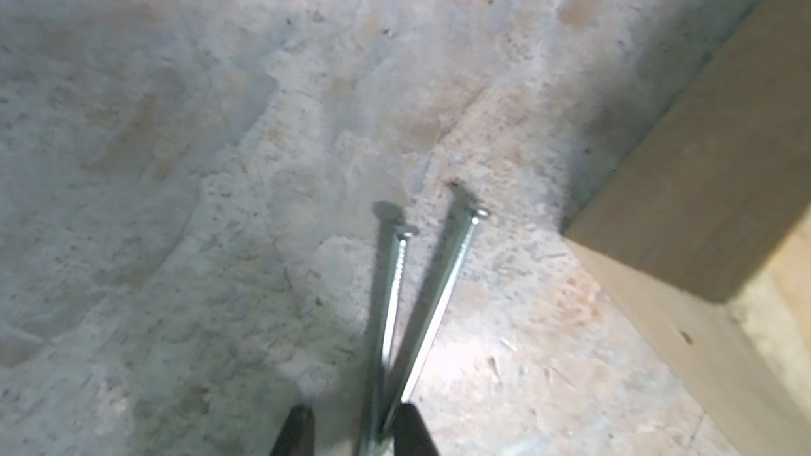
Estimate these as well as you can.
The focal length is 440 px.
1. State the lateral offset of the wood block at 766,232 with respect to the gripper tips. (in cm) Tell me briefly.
Approximately 7.1 centimeters right.
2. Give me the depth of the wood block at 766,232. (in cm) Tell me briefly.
Depth: 7.5 centimeters.
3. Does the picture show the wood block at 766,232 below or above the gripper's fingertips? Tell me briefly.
In the picture, the wood block at 766,232 is above the gripper's fingertips.
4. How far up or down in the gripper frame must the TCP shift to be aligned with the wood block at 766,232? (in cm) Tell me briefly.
You need 4.5 centimeters up.
